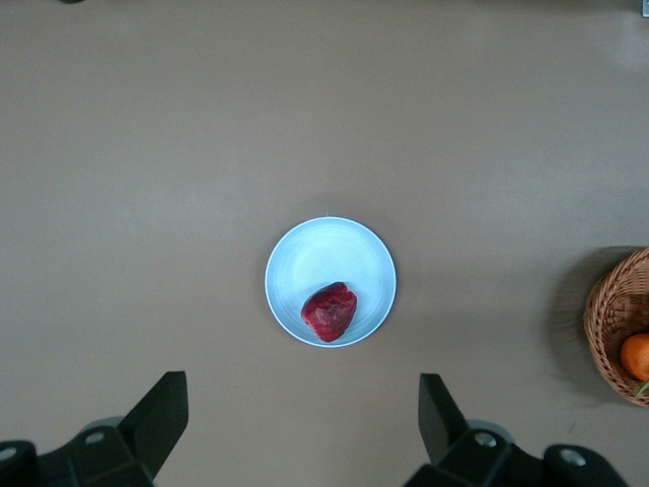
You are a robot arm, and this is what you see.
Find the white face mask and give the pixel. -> I don't see any white face mask in this image.
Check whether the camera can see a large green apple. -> nope
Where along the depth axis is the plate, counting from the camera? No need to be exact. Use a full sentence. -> The plate is at a depth of 24 in.
